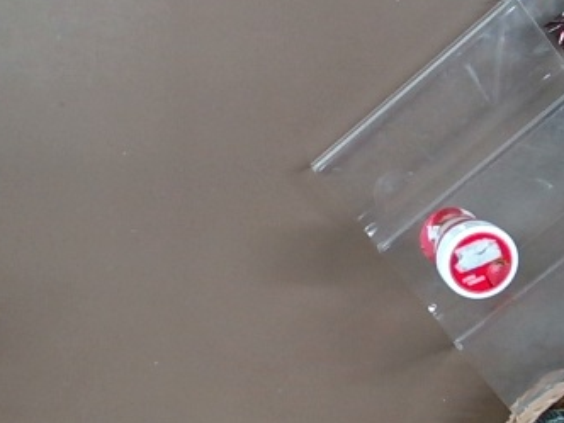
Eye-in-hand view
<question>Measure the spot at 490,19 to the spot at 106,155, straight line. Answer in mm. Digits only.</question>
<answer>350</answer>
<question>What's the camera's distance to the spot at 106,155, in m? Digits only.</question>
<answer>0.600</answer>
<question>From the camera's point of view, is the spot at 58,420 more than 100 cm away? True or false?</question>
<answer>False.</answer>
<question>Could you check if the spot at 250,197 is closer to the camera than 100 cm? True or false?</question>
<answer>True.</answer>
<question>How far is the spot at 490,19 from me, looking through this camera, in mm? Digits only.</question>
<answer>571</answer>
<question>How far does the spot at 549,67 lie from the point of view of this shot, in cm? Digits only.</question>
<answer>58.5</answer>
